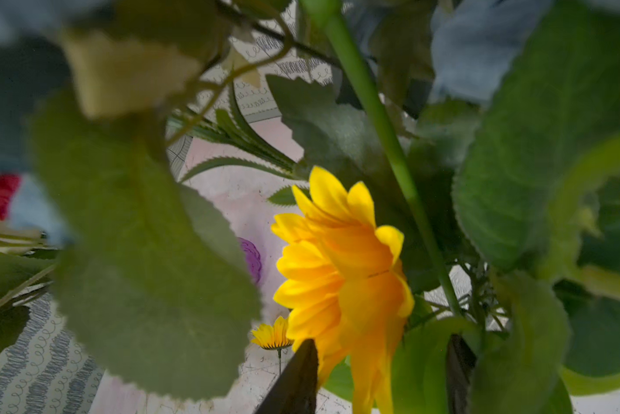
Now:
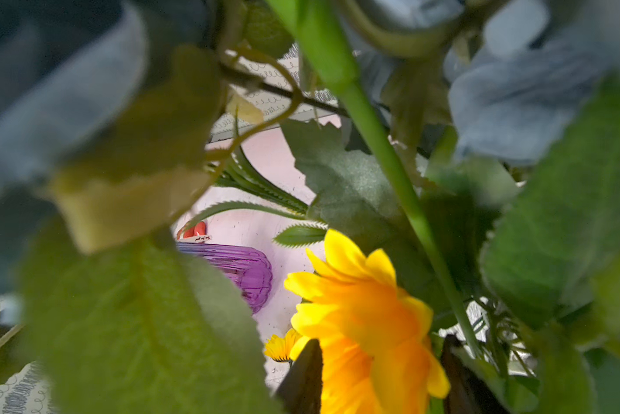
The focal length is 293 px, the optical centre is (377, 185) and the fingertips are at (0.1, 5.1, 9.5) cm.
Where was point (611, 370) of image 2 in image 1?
[582, 319]
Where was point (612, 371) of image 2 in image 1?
[582, 319]
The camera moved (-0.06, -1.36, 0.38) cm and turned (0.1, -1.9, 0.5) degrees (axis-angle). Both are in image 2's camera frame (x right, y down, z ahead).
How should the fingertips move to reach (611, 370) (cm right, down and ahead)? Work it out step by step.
Same point in image 1: (582, 319)
Lens distortion: small
Without the rotation = (582, 319) rotated by (-0.1, 1.9, -0.5) degrees = (598, 321)
Shift in y = 321 - 370 = -49 px
Pixels from centre = 321 - 185 = 136 px
Depth = (focal length · move down - pixels from centre · move ahead) / shift = (293 · (-1.36) - 136 · 0.38) / (-49) = (-398.48 - 51.68) / (-49) = -450.16 / (-49) = 9.2 cm
Right of the camera ≈ 7.4 cm
Down from the camera ≈ 5.4 cm
Offset = (right, down, depth) - fingertips = (7.4, 5.4, 9.2) - (0.1, 5.1, 9.5) = (7.3, 0.3, -0.3) cm
Would closing now pinch that exact spot? no
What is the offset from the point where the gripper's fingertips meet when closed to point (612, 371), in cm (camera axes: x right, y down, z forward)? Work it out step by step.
Same point in image 1: (582, 319)
Lens distortion: small
Without the rotation = (582, 319) rotated by (-0.1, 1.9, -0.5) degrees = (598, 321)
Shift in y = 321 - 371 = -50 px
Pixels from centre = 321 - 185 = 136 px
Depth = (focal length · move down - pixels from centre · move ahead) / shift = (293 · (-1.36) - 136 · 0.38) / (-50) = (-398.48 - 51.68) / (-50) = -450.16 / (-50) = 9.0 cm
Right of the camera ≈ 7.2 cm
Down from the camera ≈ 5.3 cm
Offset = (right, down, depth) - fingertips = (7.2, 5.3, 9.0) - (0.1, 5.1, 9.5) = (7.1, 0.2, -0.5) cm
Would closing now pinch that exact spot? no
